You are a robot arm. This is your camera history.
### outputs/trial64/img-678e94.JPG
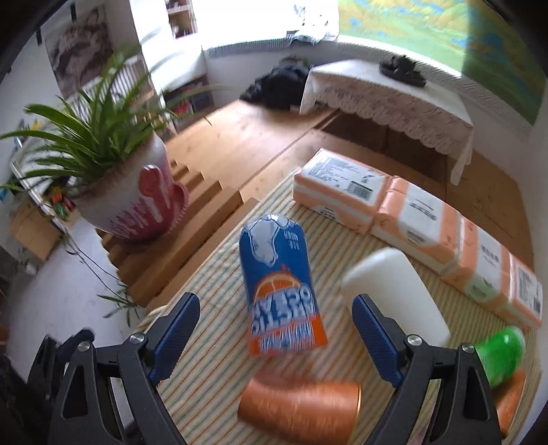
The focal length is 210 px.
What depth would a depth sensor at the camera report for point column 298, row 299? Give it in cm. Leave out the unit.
15.6
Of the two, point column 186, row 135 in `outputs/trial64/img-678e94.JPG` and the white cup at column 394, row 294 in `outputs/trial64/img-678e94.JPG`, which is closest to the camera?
white cup at column 394, row 294 in `outputs/trial64/img-678e94.JPG`
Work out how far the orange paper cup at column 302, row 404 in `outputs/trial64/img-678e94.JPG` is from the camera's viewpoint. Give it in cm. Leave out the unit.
11.1
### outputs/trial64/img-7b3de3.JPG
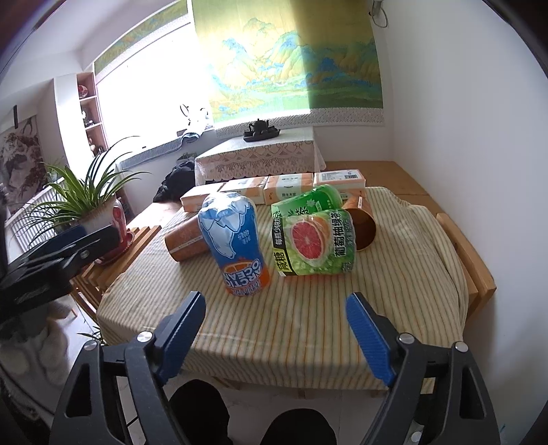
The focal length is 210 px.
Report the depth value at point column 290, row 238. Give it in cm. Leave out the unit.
25.1
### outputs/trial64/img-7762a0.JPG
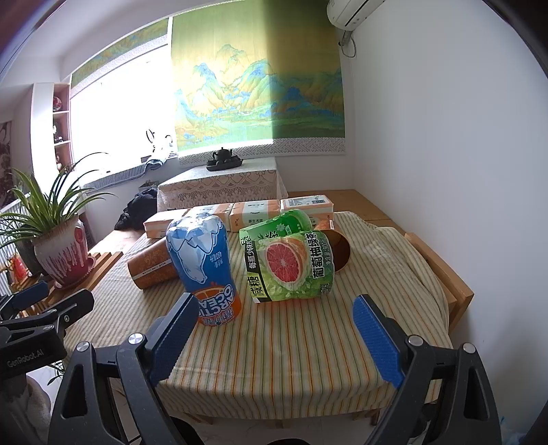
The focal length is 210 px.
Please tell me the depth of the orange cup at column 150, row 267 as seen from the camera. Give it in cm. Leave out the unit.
28.1
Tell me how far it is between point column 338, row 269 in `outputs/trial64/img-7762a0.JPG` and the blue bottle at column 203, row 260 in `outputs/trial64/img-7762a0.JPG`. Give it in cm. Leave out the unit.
20.4
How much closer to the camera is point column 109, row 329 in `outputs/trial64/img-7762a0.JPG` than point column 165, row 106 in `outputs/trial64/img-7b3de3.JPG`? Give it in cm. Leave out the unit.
164.0
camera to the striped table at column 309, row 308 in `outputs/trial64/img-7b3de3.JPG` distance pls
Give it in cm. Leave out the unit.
24.7
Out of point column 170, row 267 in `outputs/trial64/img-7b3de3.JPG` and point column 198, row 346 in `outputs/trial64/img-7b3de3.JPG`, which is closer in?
point column 198, row 346 in `outputs/trial64/img-7b3de3.JPG`
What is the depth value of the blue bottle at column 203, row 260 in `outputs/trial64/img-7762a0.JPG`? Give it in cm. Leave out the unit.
19.4
